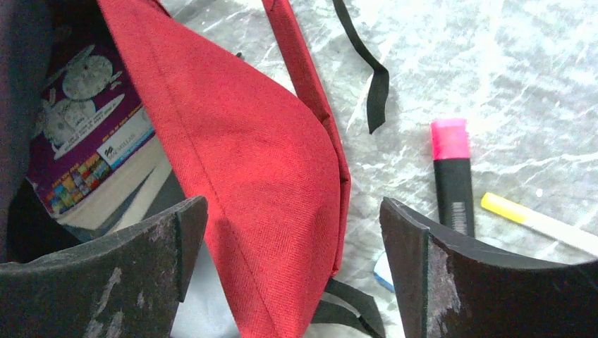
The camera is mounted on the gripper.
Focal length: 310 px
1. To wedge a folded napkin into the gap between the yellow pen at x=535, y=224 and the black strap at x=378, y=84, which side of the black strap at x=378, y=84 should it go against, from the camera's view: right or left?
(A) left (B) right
B
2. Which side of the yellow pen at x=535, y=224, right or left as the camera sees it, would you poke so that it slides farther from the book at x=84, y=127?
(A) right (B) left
B
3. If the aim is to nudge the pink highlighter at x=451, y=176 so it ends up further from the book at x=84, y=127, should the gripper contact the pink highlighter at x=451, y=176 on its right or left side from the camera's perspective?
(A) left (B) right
A
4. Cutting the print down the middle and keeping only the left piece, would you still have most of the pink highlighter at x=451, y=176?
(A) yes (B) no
B
